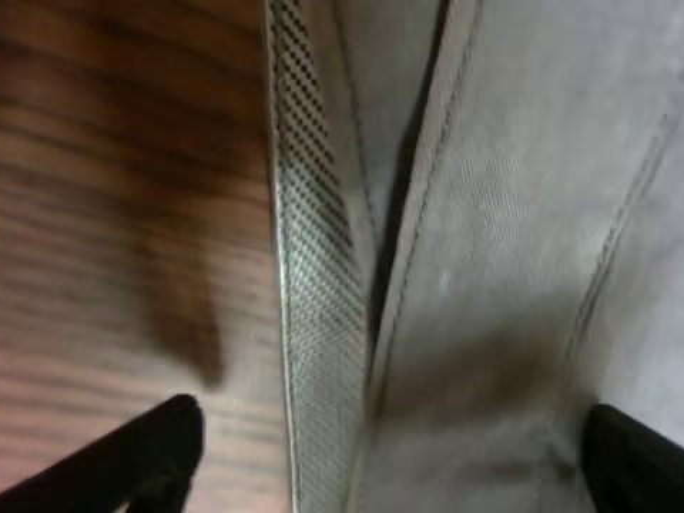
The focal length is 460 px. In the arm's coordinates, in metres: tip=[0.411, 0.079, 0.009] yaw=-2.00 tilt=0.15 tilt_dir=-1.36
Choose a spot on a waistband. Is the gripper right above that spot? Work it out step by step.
Waistband: pixel (322, 285)
Where the gripper would land: (384, 385)
Gap right in the picture: about -0.013 m
Gap up in the picture: about 0.025 m
Picture right, in the arm's axes = (cos(yaw), sin(yaw)) = (cos(-2.00), sin(-2.00)) = (-0.416, -0.909)
Picture up, in the arm's axes = (-sin(yaw), cos(yaw)) = (0.909, -0.416)
Move = gap right * picture right + gap up * picture up = -0.013 * (-0.416, -0.909) + 0.025 * (0.909, -0.416) = (0.028, 0.001) m
Target = tip + move = (0.411, 0.079) + (0.028, 0.001) = (0.439, 0.080) m
Length of the move = sqrt(0.028^2 + 0.001^2) = 0.028 m
Lined up (within 0.02 m)? 0.028 >= 0.02, so no
